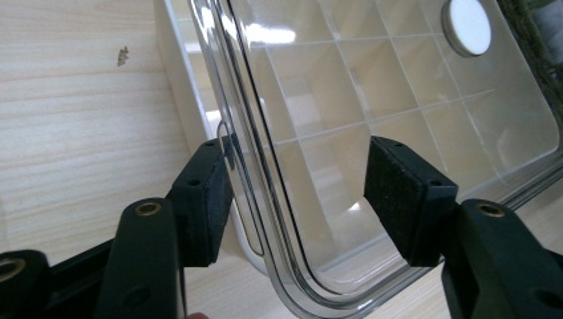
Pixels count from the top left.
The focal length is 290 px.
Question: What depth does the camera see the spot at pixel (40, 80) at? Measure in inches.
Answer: About 6.9in from the camera.

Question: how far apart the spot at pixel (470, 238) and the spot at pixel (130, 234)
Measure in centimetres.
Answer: I'd say 7.8cm.

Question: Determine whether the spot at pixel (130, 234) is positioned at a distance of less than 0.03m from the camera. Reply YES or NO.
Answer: NO.

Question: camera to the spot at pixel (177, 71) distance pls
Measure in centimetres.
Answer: The depth is 17.9cm.

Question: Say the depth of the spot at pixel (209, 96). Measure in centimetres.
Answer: That's 21.1cm.

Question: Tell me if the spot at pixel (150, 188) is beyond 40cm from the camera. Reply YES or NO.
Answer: NO.

